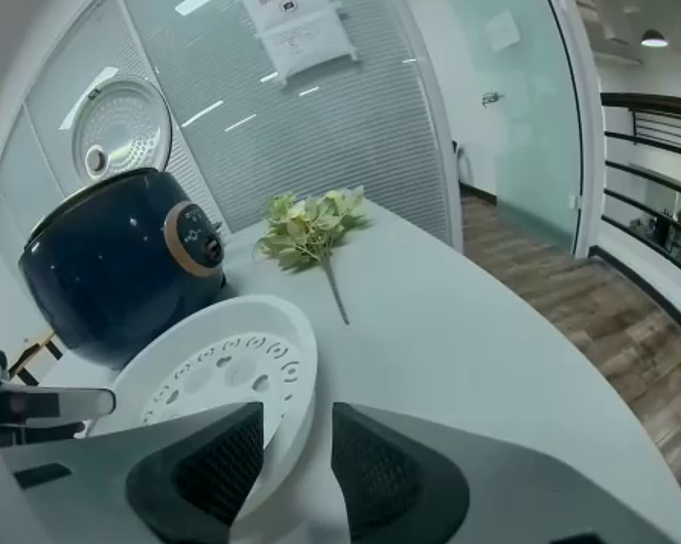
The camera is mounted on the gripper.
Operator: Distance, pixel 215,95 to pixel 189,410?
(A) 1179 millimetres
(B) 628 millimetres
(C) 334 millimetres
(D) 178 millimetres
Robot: A
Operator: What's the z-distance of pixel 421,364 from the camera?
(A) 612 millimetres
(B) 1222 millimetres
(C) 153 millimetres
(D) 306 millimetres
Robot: C
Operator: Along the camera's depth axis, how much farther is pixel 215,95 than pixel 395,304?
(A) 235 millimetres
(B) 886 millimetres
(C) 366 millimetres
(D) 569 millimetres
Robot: D
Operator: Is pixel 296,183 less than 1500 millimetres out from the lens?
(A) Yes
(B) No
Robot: A
